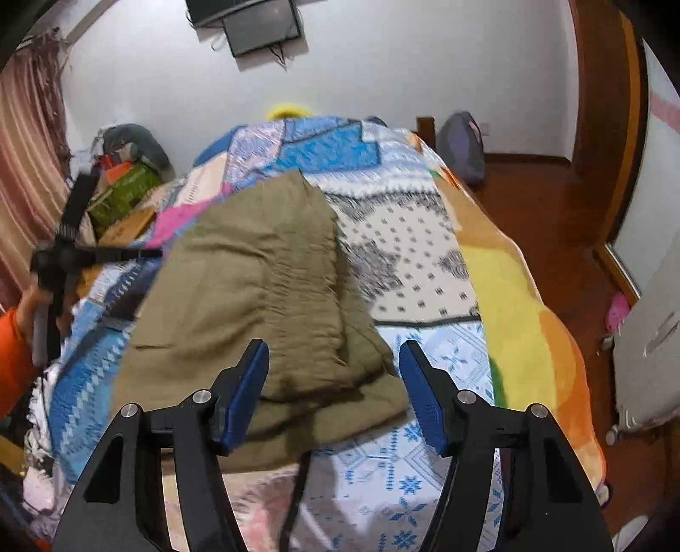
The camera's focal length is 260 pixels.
> Give me the depth of the patterned quilt at 425,255.
Roughly 0.26 m.
> Tell me how far into the scene the backpack at 461,145 sits, measured from the camera.
Somewhere near 1.17 m.
> Where along the depth axis is the surface at 406,186, counting from the camera?
Somewhere near 0.35 m.
> Please compute the straight-line distance between the patterned quilt at 425,255 and the olive pants at 264,276.
roughly 0.16 m
